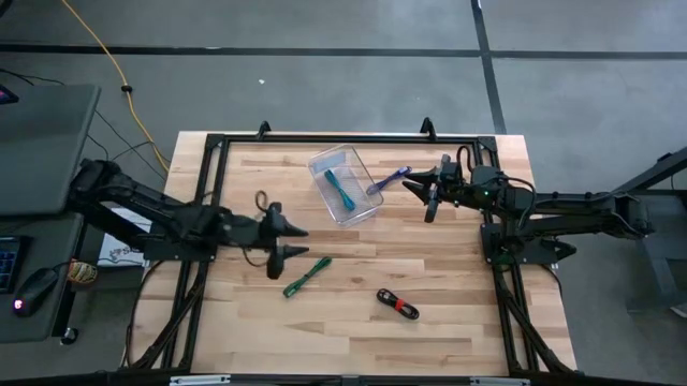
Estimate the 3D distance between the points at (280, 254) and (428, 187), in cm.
37.8
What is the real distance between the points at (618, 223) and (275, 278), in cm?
74.7
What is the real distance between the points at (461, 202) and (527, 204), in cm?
14.2
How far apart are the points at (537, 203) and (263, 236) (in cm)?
61.6
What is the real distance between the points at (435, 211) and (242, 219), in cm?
42.2
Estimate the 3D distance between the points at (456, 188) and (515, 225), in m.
0.27
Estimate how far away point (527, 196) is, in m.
0.77
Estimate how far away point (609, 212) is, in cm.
70.0
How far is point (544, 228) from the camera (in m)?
0.86
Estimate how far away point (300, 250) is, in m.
0.82
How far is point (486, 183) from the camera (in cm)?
72.3
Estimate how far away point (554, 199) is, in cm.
75.2
